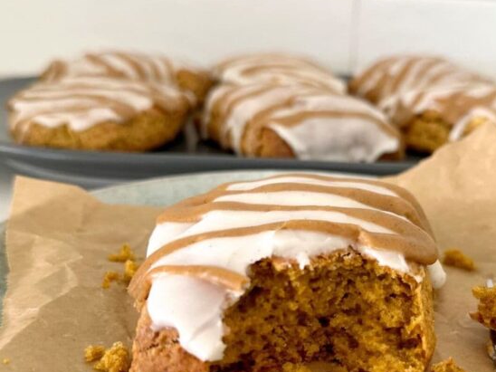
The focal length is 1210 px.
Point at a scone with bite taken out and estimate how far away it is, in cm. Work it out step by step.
Pixel: (288, 287)
Edge pixels: (136, 304), (438, 268)
Size in pixels = sqrt((438 - 136)^2 + (304 - 268)^2) = 304 px
True size: about 8.5 cm
Distance from the camera = focal length * true size / size in pixels = 1210 * 8.5 / 304 = 33.8 cm
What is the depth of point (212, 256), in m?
0.33
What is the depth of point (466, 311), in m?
0.36
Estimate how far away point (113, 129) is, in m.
0.49
